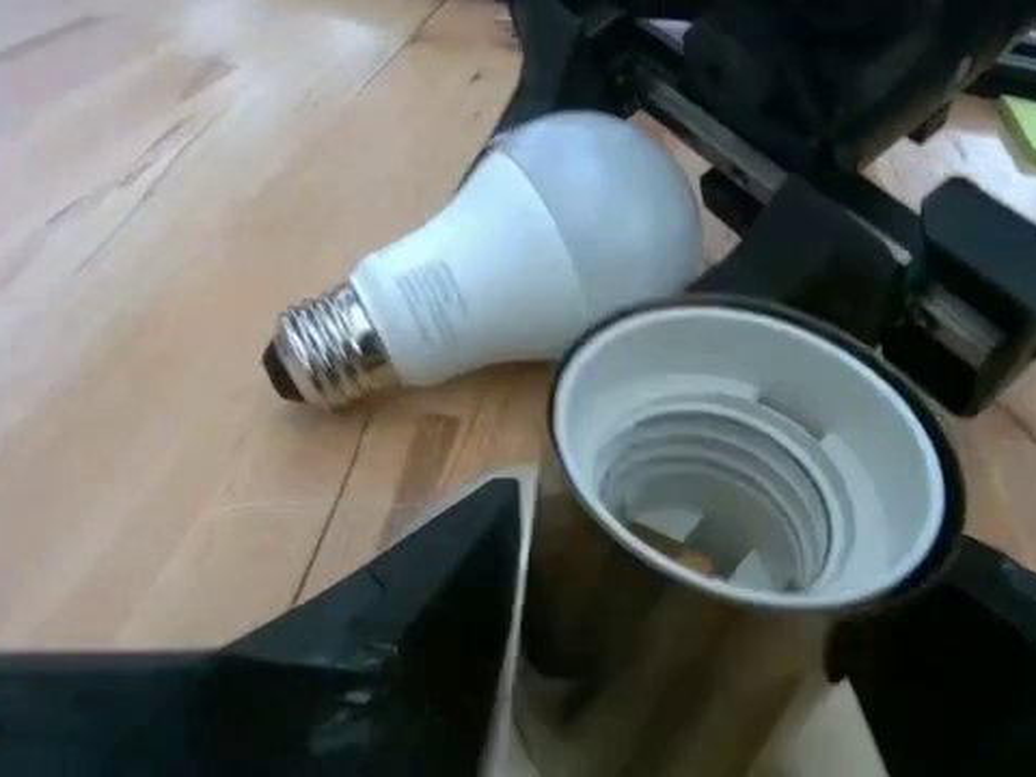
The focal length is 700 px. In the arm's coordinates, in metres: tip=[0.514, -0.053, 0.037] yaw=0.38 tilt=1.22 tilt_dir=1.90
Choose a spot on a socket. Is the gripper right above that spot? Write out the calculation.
Socket: pixel (739, 486)
Where the gripper would land: (668, 517)
Error right in the picture ≈ 0.006 m
Error up in the picture ≈ -0.008 m (measured in the arm's xy plane; from this camera angle, the point appears above the landing spot)
Picture right, in the arm's axes = (cos(yaw), sin(yaw)) = (cos(0.38), sin(0.38)) = (0.929, 0.371)
Picture up, in the arm's axes = (-sin(yaw), cos(yaw)) = (-0.371, 0.929)
Move = error right × picture right + error up × picture up = 0.006 × (0.929, 0.371) + (-0.008) × (-0.371, 0.929) = (0.009, -0.005) m
Goal = tip + move = (0.514, -0.053) + (0.009, -0.005) = (0.523, -0.058) m
Length of the move = √(0.009² + (-0.005)²) = 0.010 m
Lined up (within 0.02 m)? 0.010 < 0.02, so yes
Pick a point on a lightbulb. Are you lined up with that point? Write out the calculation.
Lightbulb: pixel (523, 238)
Where the gripper would land: (668, 517)
Error right in the picture ≈ -0.030 m
Error up in the picture ≈ 0.070 m
Picture right, in the arm's axes = (cos(yaw), sin(yaw)) = (cos(0.38), sin(0.38)) = (0.929, 0.371)
Picture up, in the arm's axes = (-sin(yaw), cos(yaw)) = (-0.371, 0.929)
Move = error right × picture right + error up × picture up = -0.030 × (0.929, 0.371) + 0.070 × (-0.371, 0.929) = (-0.054, 0.054) m
Goal = tip + move = (0.514, -0.053) + (-0.054, 0.054) = (0.460, 0.001) m
Length of the move = √((-0.054)² + 0.054²) = 0.076 m
Lined up (within 0.02 m)? 0.076 ≥ 0.02, so no
